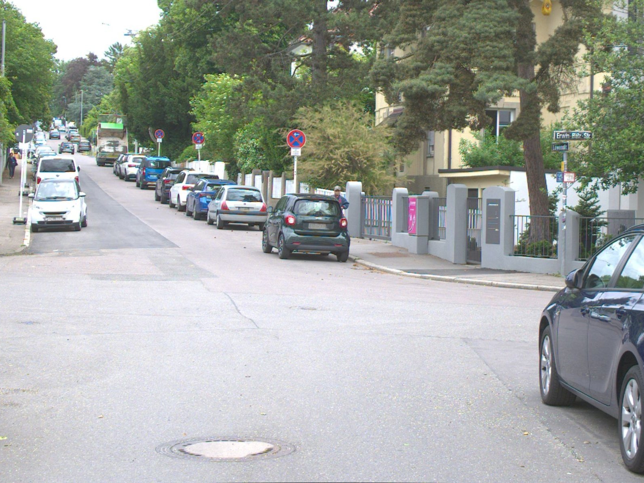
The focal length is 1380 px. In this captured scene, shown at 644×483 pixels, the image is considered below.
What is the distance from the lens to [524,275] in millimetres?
28234

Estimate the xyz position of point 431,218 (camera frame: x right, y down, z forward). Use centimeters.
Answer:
(266, -56, 3361)

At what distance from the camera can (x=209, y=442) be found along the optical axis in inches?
352

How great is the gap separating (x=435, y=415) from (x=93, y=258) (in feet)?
68.0

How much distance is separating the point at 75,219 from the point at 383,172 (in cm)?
1204

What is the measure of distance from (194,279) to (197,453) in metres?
15.5

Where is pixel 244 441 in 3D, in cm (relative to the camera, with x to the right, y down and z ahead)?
(-50, 129, 897)

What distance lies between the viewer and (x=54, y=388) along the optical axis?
36.6 feet

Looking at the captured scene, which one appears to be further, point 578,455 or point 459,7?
point 459,7

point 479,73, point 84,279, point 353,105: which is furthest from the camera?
point 353,105

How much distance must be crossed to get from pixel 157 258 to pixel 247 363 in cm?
1780

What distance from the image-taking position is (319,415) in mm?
10039

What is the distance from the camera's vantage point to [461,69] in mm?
30269

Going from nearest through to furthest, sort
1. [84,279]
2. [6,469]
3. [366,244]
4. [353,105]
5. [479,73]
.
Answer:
[6,469]
[84,279]
[479,73]
[366,244]
[353,105]

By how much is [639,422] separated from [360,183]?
34.4 metres

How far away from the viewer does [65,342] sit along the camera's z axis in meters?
14.0

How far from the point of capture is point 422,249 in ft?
113

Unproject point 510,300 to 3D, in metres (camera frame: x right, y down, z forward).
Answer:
(3.03, 0.95, 22.07)

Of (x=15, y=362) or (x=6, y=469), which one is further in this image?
(x=15, y=362)

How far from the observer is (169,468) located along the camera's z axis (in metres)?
8.01

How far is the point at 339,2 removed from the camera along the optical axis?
5415cm

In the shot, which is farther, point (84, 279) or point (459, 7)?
point (459, 7)

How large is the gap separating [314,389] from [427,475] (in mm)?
3365
